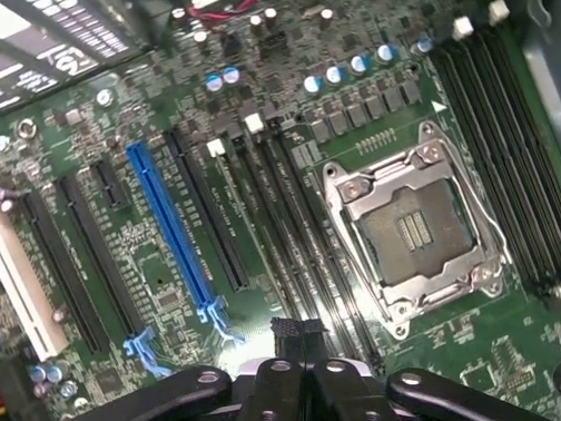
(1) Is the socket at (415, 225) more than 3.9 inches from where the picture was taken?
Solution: yep
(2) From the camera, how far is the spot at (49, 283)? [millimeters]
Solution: 232 millimeters
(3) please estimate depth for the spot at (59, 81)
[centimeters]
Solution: 22 centimeters
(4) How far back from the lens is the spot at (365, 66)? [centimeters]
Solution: 22 centimeters
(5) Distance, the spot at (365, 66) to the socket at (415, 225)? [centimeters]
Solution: 9 centimeters
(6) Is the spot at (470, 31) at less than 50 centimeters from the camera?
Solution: yep
